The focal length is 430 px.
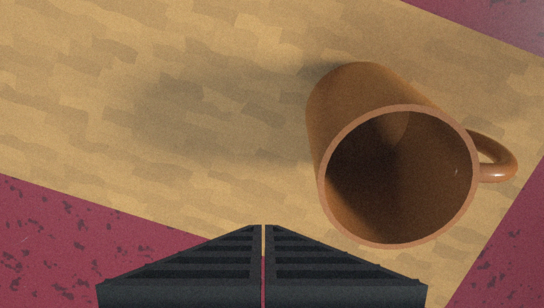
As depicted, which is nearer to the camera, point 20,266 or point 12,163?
point 12,163

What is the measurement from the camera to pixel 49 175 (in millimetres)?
308

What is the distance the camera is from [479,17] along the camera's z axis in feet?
0.868

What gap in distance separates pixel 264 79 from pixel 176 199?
0.110 m

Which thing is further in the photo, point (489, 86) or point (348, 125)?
point (489, 86)

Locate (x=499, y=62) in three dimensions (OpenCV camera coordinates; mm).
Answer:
(144, -58, 273)

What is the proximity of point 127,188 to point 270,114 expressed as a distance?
0.118 metres

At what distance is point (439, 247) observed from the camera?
0.324m

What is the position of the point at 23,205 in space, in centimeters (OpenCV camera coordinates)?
(-18.5, 3.8, 32.0)

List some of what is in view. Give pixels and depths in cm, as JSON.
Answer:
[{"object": "mug", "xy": [393, 158], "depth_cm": 27.9}]

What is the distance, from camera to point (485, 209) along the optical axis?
0.312 metres

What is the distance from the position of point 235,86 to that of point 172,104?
0.044 metres

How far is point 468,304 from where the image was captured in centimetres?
34.6

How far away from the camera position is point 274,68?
27.7 centimetres

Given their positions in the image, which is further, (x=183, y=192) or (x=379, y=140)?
(x=183, y=192)

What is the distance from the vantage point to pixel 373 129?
287 mm

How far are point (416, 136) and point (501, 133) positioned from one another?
7.1 centimetres

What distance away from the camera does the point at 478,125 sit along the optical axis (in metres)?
0.288
